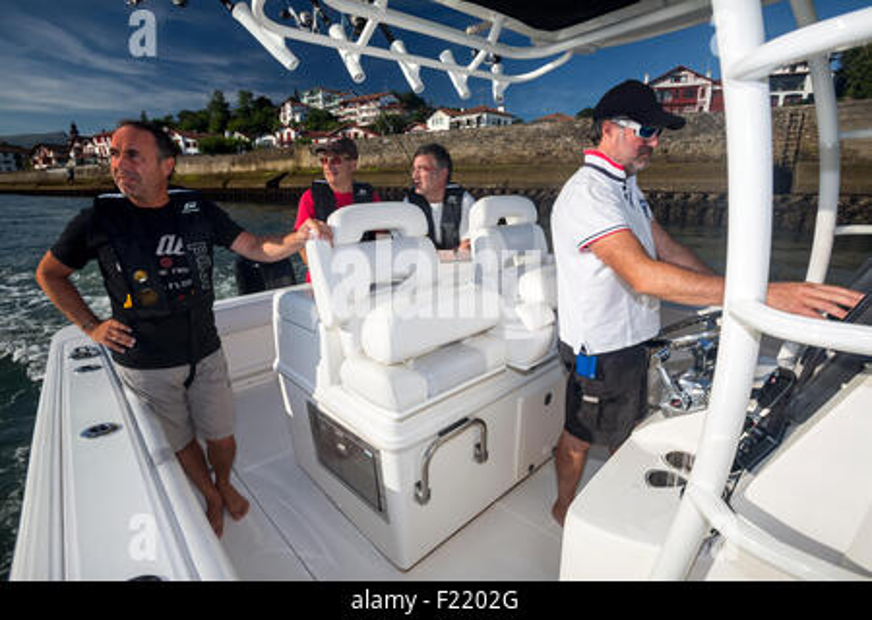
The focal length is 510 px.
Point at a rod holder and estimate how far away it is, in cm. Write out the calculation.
Location: (347, 55)
Endpoints: (334, 24), (361, 80)
Span in the image = sqrt((361 - 334)^2 + (80 - 24)^2) = 62 px
Real span ≈ 26.6 cm
Distance = focal length * real span / span in the image = 510 * 26.6 / 62 = 218.8 cm
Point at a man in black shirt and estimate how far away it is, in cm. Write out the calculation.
Location: (165, 301)
Endpoints: (123, 123), (219, 533)
Span in the image = sqrt((219 - 123)^2 + (533 - 123)^2) = 421 px
Real span ≈ 163.9 cm
Distance = focal length * real span / span in the image = 510 * 163.9 / 421 = 198.5 cm
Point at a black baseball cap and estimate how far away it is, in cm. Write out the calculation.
Location: (636, 105)
Endpoints: (603, 97), (683, 119)
Span in the image = sqrt((683 - 603)^2 + (119 - 97)^2) = 83 px
Real span ≈ 27.6 cm
Distance = focal length * real span / span in the image = 510 * 27.6 / 83 = 169.6 cm
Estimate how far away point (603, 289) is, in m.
1.81
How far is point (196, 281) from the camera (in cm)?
206.2
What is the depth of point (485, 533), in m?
2.20
